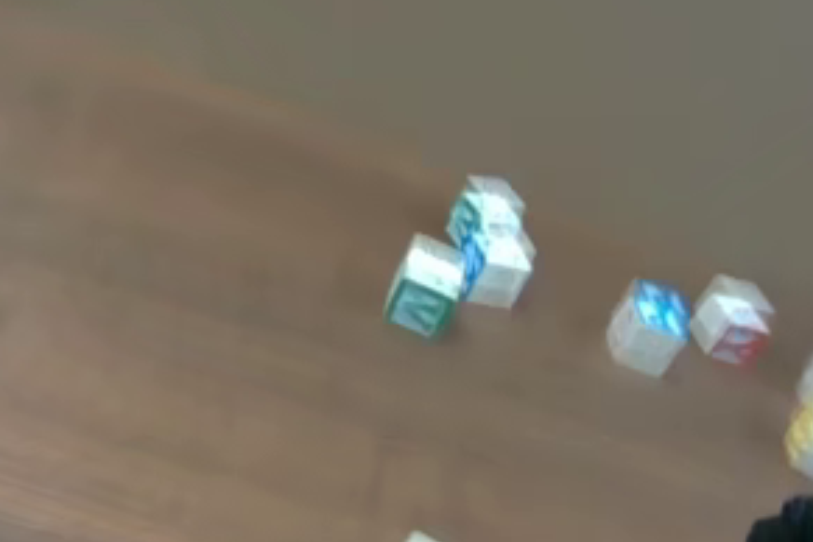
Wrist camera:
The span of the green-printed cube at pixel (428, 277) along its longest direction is 4.6 cm.
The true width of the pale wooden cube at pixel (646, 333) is 4.0 cm.
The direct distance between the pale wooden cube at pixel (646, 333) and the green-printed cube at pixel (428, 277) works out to 13.8 cm.
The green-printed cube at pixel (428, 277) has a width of 3.3 cm.
